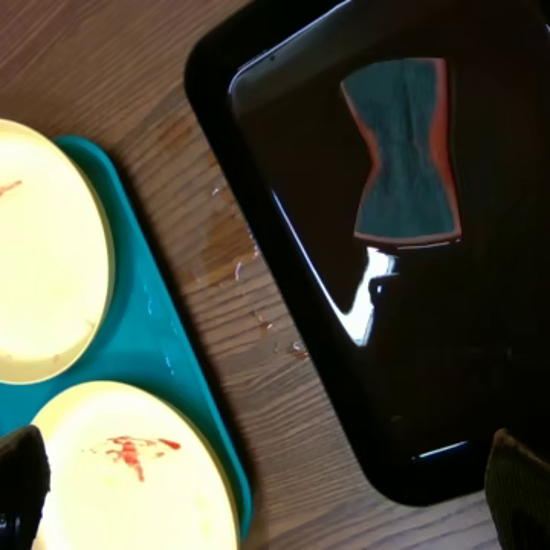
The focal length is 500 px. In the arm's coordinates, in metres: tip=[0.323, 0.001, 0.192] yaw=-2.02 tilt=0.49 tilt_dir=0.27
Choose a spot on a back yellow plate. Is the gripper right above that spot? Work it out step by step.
Back yellow plate: pixel (5, 243)
Where the gripper would land: (381, 313)
Offset right in the picture ≈ -0.273 m
Offset up in the picture ≈ 0.037 m
Picture right, in the arm's axes = (cos(yaw), sin(yaw)) = (cos(-2.02), sin(-2.02)) = (-0.434, -0.901)
Picture up, in the arm's axes = (-sin(yaw), cos(yaw)) = (0.901, -0.434)
Move = offset right · picture right + offset up · picture up = -0.273 · (-0.434, -0.901) + 0.037 · (0.901, -0.434) = (0.152, 0.230) m
Target = tip + move = (0.323, 0.001) + (0.152, 0.230) = (0.475, 0.231) m
Distance to move = √(0.152² + 0.230²) = 0.276 m
Lined up (within 0.02 m)? 0.276 ≥ 0.02, so no
